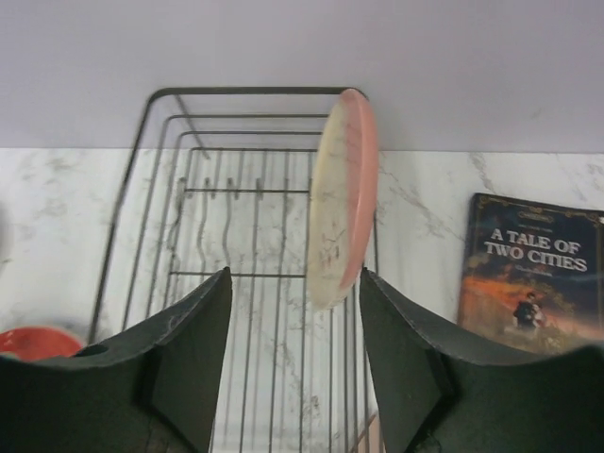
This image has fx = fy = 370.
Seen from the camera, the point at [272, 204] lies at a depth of 0.487 meters.
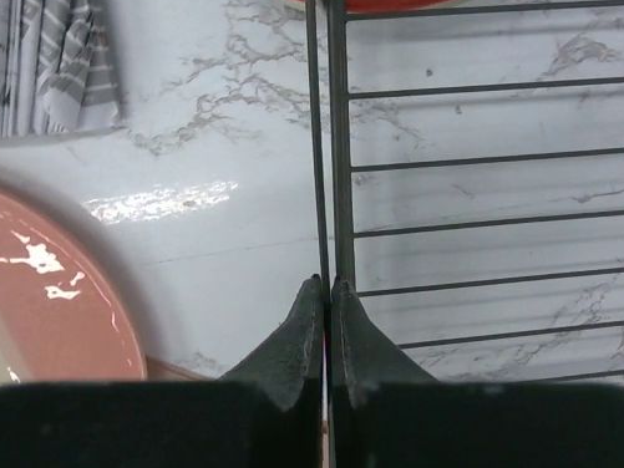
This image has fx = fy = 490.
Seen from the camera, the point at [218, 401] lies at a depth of 0.035 meters.
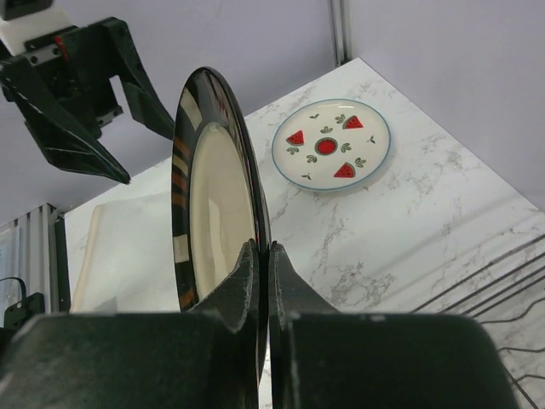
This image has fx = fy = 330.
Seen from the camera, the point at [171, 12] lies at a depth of 0.550 meters.
